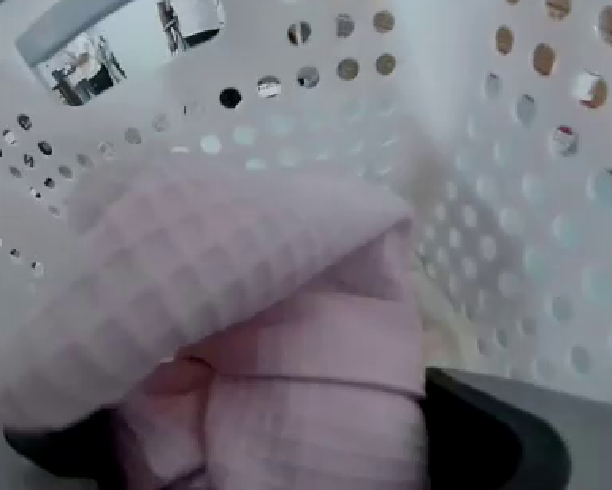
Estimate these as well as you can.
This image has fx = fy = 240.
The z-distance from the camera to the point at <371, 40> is 8.3 cm.
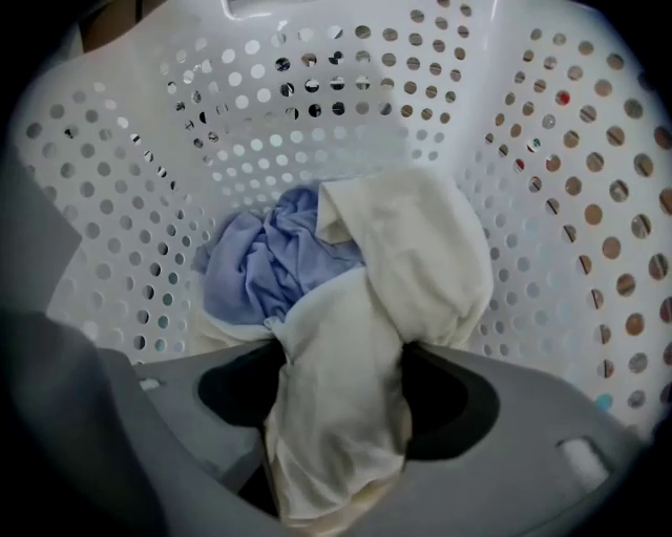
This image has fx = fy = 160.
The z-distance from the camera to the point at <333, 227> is 9.7 cm.
